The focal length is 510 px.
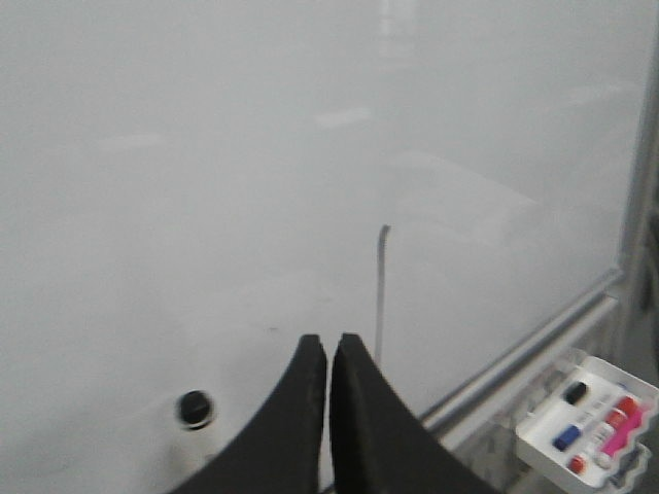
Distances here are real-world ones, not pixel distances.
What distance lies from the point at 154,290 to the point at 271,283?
0.188 ft

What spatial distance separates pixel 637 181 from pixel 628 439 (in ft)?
0.92

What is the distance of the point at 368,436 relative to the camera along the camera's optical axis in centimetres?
7.4

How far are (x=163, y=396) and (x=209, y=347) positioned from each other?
0.03 metres

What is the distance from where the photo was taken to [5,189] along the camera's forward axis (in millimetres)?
157

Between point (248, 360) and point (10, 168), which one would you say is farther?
point (248, 360)

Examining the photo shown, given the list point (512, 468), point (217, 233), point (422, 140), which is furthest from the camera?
point (512, 468)

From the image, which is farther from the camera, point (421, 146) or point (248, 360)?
point (421, 146)

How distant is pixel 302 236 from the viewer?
24.4 centimetres

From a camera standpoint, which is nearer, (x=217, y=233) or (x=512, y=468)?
(x=217, y=233)

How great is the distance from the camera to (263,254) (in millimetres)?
231

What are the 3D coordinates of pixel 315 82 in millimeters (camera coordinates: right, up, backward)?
(-6, 63, -224)

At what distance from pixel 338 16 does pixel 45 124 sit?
127 mm

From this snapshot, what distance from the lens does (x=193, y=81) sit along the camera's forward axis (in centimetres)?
18.7

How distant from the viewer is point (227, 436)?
0.811ft

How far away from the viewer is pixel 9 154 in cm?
15.5

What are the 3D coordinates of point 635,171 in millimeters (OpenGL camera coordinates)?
(333, 60, -558)

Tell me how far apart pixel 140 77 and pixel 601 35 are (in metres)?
0.37

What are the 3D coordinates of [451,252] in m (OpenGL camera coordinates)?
(0.080, -0.017, -0.336)

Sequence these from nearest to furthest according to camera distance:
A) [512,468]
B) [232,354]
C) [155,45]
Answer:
[155,45] < [232,354] < [512,468]

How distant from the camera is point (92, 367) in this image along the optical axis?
19.2 cm

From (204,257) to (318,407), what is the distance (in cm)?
13.8

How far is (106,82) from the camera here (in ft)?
0.55
